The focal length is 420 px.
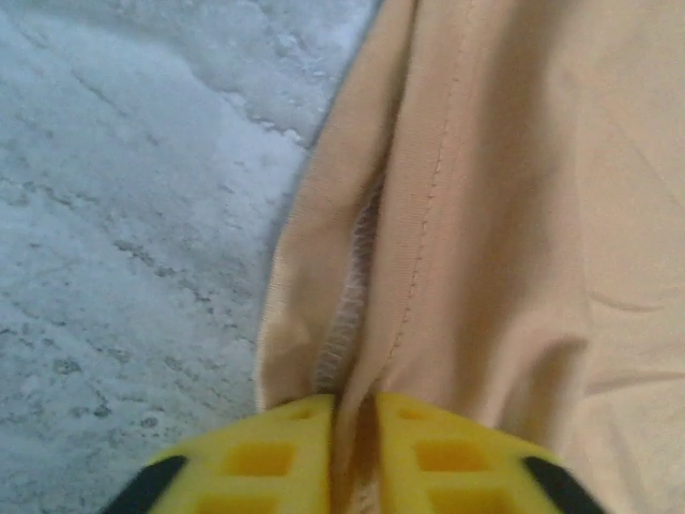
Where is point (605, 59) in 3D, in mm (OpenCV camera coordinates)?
(66, -51, 106)

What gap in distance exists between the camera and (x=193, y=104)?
0.221ft

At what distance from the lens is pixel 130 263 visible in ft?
0.224

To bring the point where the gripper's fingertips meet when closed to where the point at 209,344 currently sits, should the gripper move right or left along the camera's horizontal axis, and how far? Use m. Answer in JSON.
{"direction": "left", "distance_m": 0.027}

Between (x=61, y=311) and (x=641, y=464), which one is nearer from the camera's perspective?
(x=61, y=311)

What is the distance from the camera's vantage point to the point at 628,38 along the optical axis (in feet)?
0.356

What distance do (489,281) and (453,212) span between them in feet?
0.066

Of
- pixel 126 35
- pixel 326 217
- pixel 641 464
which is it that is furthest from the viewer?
pixel 641 464

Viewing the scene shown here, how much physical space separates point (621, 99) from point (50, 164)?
132mm

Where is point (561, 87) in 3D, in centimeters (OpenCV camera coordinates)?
(5.0, -4.0, 9.7)

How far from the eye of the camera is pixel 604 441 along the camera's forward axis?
145 mm

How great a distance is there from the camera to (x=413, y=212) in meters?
0.088

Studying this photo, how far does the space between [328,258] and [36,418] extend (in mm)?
56

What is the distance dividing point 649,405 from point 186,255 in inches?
6.56

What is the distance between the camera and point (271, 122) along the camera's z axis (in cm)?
7.3

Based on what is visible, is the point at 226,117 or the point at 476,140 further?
the point at 476,140

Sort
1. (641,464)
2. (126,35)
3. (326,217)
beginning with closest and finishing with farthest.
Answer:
1. (126,35)
2. (326,217)
3. (641,464)

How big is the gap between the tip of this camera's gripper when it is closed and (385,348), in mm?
17

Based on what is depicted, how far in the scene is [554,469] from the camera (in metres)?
0.060

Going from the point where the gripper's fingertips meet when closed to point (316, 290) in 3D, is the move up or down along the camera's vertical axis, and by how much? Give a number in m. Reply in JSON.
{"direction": "up", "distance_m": 0.028}

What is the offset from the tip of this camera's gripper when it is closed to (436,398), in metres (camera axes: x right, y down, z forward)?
(0.020, -0.001, 0.009)

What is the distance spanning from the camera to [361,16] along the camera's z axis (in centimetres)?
7.6

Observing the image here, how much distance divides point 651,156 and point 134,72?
136 millimetres

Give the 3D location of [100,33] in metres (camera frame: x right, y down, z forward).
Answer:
(-0.036, -0.032, 0.060)

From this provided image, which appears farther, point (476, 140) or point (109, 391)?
point (476, 140)

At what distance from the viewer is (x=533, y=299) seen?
0.337 feet
